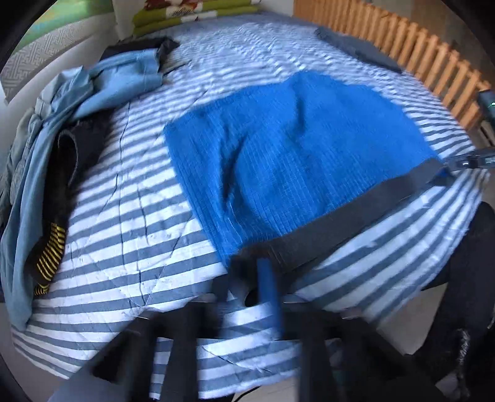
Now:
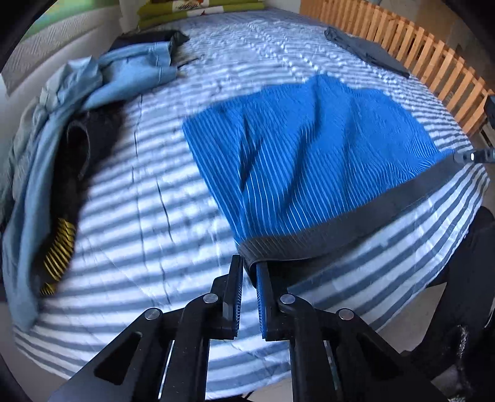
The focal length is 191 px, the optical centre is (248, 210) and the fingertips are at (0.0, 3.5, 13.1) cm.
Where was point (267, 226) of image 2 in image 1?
[244, 228]
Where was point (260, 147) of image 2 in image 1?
[240, 149]
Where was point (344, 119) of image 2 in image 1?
[329, 116]
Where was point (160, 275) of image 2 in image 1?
[136, 276]
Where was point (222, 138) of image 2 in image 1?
[200, 142]
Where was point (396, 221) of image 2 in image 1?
[385, 220]
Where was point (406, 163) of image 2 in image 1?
[396, 159]
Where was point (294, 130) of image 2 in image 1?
[275, 129]
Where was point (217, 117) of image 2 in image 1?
[196, 121]
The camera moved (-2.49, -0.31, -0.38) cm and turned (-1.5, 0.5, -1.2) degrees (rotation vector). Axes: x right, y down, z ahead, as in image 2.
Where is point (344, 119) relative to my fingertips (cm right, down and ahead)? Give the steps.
Match in image 1: (329, 116)
Lens distortion: too large to triangulate
Estimated depth: about 20.8 cm
Right of the camera: about 12.8 cm
Down from the camera: about -12.1 cm
Offset = (right, down, depth) - fingertips = (12.8, -12.1, 20.8) - (0.0, 3.5, 13.1) = (12.8, -15.6, 7.7) cm
Between the fingers? no
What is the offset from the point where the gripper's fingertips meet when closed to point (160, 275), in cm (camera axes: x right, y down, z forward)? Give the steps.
Match in image 1: (136, 276)
Lens distortion: too large to triangulate
Estimated depth: about 14.7 cm
Right of the camera: about -7.7 cm
Down from the camera: about 5.7 cm
Offset = (right, down, depth) - fingertips = (-7.7, 5.7, 14.7) - (0.0, 3.5, 13.1) = (-7.7, 2.2, 1.6) cm
Between the fingers? no
